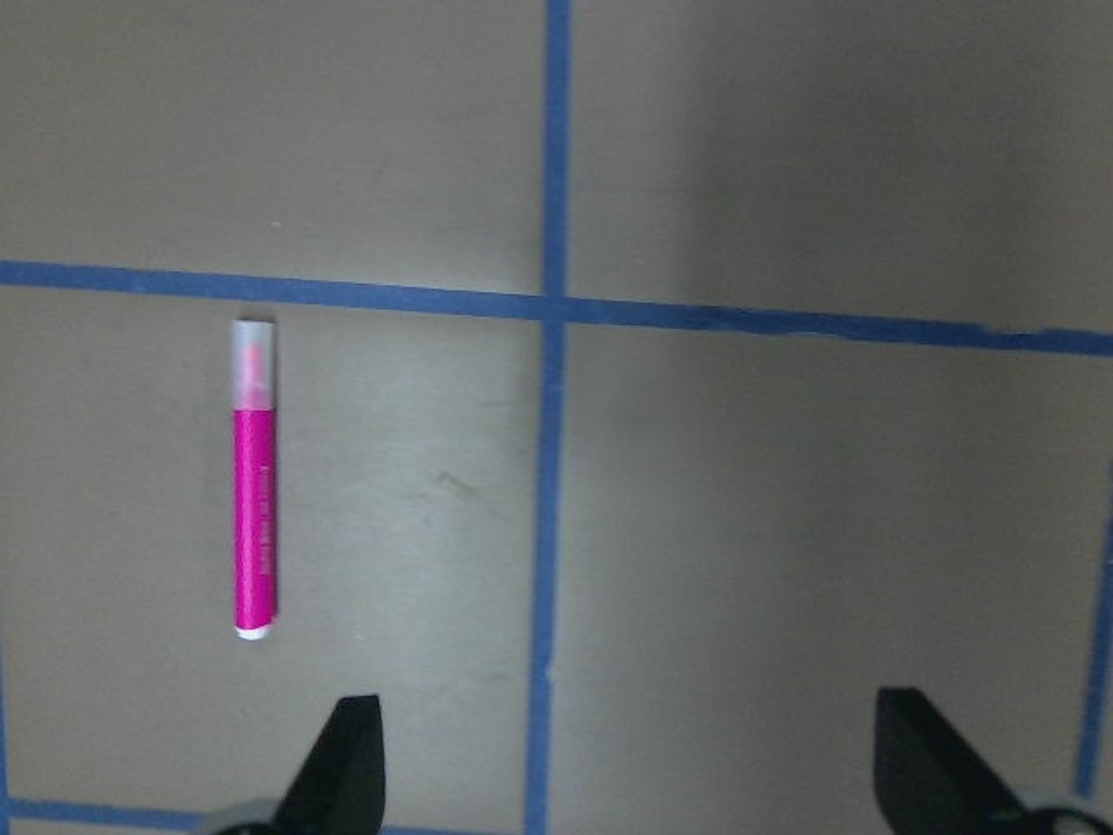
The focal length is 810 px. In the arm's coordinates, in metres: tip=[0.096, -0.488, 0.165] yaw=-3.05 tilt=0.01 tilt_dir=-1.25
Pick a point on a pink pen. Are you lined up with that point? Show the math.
Pink pen: pixel (253, 338)
Spot straight below the gripper: (595, 512)
Gap right in the picture ~ -0.140 m
Gap up in the picture ~ 0.077 m
Picture right, in the arm's axes = (cos(yaw), sin(yaw)) = (cos(-3.05), sin(-3.05)) = (-0.996, -0.091)
Picture up, in the arm's axes = (-sin(yaw), cos(yaw)) = (0.091, -0.996)
Move = gap right * picture right + gap up * picture up = -0.140 * (-0.996, -0.091) + 0.077 * (0.091, -0.996) = (0.146, -0.064) m
Goal = tip + move = (0.096, -0.488) + (0.146, -0.064) = (0.242, -0.552) m
Distance to move = sqrt(0.146**2 + (-0.064)**2) = 0.159 m
Lined up (within 0.02 m)? 0.159 >= 0.02, so no
